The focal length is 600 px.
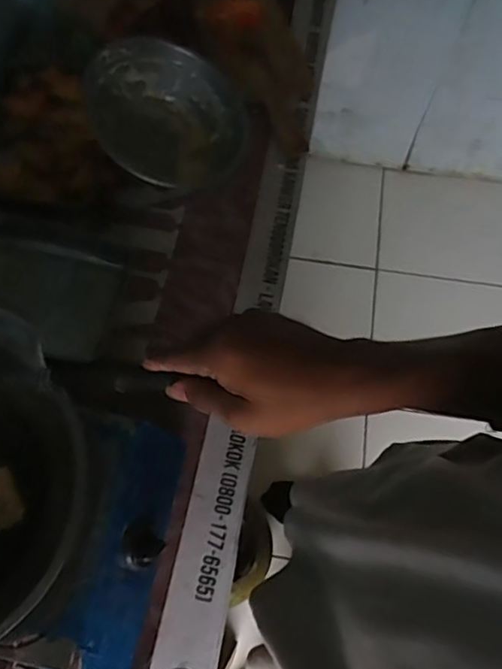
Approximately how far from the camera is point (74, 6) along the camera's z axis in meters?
1.084

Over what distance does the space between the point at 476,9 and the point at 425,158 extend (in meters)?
0.429

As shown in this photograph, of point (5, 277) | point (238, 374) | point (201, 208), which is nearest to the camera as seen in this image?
point (238, 374)

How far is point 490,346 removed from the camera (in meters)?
0.420

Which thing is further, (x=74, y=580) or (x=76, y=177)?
(x=76, y=177)

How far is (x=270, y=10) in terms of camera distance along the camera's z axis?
1.124 metres

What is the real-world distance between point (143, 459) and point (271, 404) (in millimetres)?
355

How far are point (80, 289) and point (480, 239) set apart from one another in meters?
1.218

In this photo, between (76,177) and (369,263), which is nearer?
(76,177)

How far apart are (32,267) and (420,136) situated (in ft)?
4.041

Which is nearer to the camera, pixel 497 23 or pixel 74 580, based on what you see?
pixel 74 580

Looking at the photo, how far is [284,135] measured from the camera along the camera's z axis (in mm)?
995

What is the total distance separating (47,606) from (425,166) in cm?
157.2

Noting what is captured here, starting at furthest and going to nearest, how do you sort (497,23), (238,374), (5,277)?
(497,23), (5,277), (238,374)

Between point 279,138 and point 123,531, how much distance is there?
66.1 centimetres

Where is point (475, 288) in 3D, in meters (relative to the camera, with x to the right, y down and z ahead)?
(0.601, -0.122, 1.648)

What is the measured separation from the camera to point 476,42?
1.448 metres

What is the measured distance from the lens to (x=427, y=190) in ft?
5.796

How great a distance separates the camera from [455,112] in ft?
5.312

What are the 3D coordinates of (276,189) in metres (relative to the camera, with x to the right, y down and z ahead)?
(0.040, -0.229, 0.964)

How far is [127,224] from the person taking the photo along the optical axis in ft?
2.973

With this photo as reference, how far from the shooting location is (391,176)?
1.790 m

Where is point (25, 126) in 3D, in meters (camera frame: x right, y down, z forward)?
(-0.352, -0.322, 0.935)
